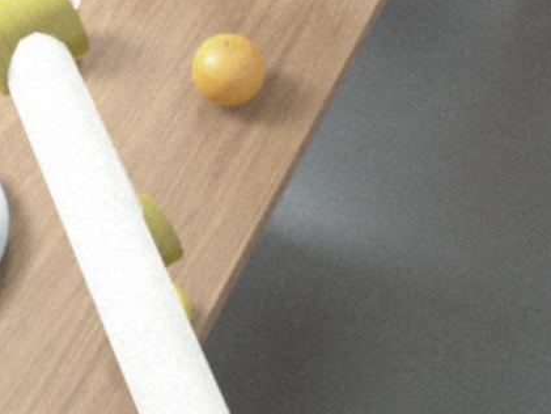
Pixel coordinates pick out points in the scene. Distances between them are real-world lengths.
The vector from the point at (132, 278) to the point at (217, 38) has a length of 517 mm.
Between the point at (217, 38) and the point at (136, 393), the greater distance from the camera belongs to the point at (217, 38).
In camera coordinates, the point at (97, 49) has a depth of 1109 mm.
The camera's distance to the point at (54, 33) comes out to 641 mm.
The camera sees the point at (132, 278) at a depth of 557 mm.
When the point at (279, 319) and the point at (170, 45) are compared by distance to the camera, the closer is the point at (170, 45).
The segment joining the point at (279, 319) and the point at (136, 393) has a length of 1194 mm.
